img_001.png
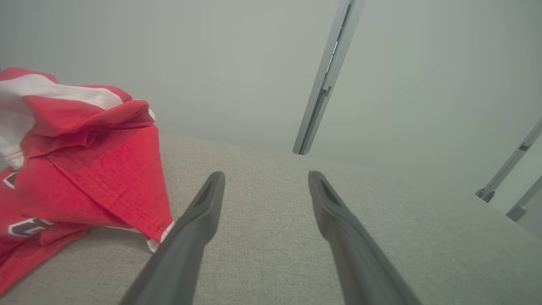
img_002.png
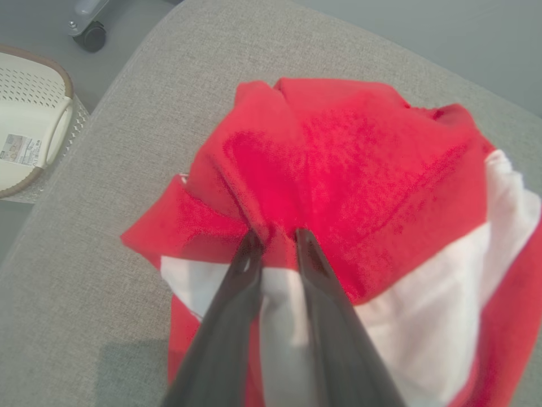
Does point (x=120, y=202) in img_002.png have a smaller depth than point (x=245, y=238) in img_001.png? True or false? true
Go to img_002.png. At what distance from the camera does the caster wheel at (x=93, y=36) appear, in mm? 572 millimetres
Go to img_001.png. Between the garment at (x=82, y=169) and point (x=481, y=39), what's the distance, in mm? 1080 millimetres
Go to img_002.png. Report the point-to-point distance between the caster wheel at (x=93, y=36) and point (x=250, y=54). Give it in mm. 533 millimetres
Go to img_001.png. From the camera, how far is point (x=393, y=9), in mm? 627 millimetres
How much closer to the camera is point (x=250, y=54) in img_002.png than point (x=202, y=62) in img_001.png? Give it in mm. 390 millimetres
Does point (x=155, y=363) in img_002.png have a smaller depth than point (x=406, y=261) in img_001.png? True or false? true
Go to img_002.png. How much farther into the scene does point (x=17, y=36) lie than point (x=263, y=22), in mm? 330 millimetres
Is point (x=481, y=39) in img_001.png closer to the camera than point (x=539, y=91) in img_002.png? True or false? false
